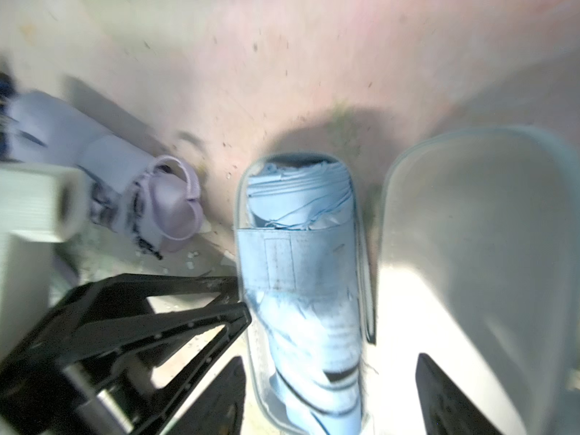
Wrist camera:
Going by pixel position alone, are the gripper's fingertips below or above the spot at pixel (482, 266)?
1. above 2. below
2
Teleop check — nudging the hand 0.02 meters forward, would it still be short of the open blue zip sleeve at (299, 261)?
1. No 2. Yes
2
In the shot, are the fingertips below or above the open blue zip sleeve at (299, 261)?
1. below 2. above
1
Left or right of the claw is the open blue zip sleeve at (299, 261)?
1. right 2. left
2
